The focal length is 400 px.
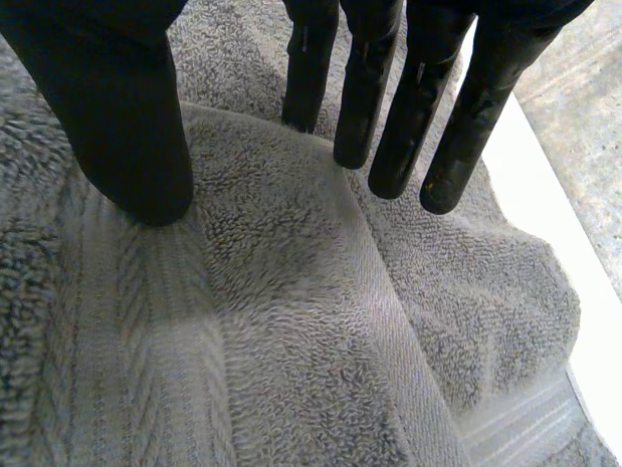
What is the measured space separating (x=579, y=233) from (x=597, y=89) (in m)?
0.172

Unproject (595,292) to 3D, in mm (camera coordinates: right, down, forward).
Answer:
(297, 62, 414)

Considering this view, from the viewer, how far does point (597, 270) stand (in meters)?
0.438

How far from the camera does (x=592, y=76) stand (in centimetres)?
46.8

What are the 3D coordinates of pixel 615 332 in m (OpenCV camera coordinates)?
(0.307, 0.100, 0.399)

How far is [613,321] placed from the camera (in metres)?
0.408

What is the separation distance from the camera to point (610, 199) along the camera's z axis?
1.473 feet

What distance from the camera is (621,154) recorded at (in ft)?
1.454

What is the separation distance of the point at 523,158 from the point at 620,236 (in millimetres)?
136

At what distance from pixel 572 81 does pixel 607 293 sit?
257 mm

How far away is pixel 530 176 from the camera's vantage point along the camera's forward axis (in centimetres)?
44.5

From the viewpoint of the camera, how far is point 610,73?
45.5 cm

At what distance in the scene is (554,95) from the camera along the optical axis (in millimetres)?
498

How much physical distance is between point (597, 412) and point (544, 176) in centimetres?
26.0

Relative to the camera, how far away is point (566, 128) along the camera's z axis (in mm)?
486

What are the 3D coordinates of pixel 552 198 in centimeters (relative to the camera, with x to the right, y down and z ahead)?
(27.5, -4.0, 45.2)
